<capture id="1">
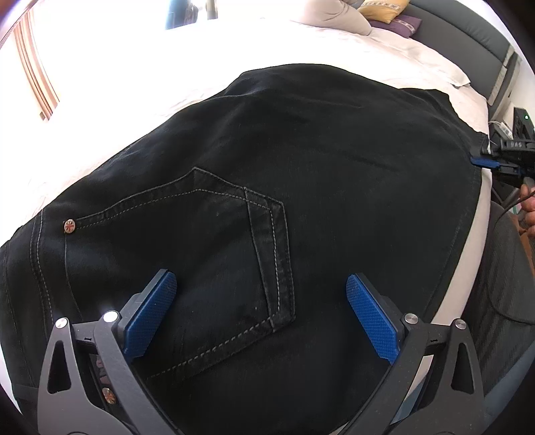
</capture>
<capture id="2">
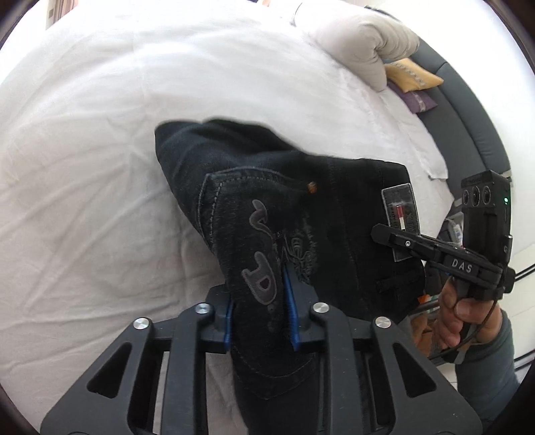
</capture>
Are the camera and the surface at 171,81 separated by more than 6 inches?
Yes
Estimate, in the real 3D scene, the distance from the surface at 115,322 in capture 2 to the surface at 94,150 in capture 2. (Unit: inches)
~6.1 inches
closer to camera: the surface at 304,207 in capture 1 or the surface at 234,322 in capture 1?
The surface at 234,322 in capture 1
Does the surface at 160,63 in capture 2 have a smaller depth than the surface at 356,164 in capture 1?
No
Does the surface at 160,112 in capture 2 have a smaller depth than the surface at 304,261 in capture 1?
No
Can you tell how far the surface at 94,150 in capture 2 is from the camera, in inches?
~5.5 inches
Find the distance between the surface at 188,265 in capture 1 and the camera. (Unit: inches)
~4.8 inches
